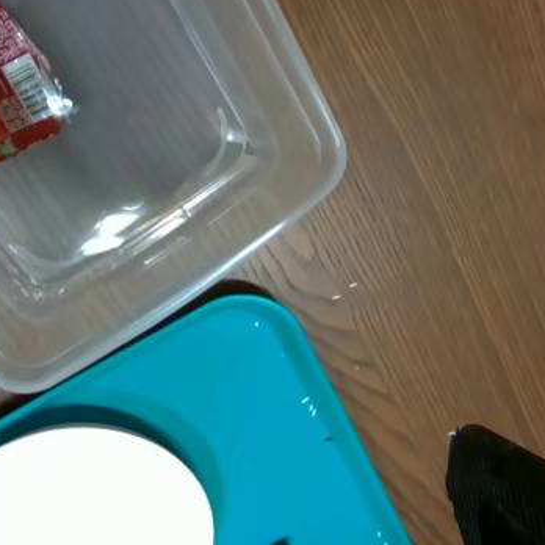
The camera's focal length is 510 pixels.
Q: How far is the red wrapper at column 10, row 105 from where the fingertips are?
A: Distance is 22.6 centimetres.
